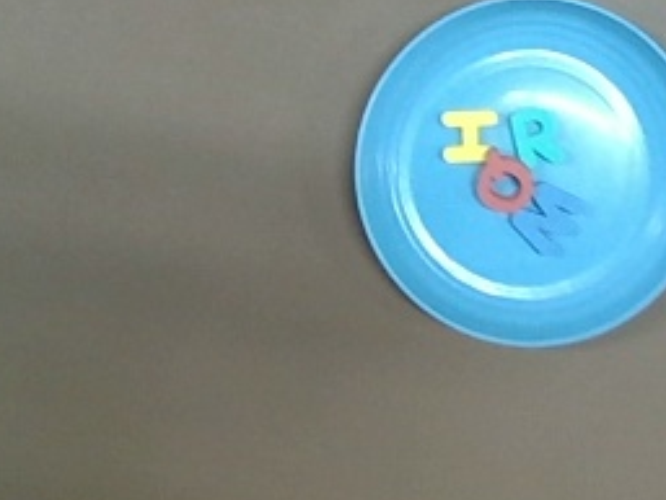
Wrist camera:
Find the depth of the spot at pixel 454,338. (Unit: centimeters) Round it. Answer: Approx. 59 cm
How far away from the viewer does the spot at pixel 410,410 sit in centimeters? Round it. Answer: Approx. 60 cm
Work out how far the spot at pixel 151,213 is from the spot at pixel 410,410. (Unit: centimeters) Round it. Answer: Approx. 19 cm
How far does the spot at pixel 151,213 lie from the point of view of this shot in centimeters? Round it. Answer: Approx. 61 cm
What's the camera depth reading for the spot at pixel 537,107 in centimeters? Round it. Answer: Approx. 56 cm
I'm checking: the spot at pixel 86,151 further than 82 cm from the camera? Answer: No
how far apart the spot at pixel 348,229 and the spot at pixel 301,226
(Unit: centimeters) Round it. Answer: Approx. 3 cm
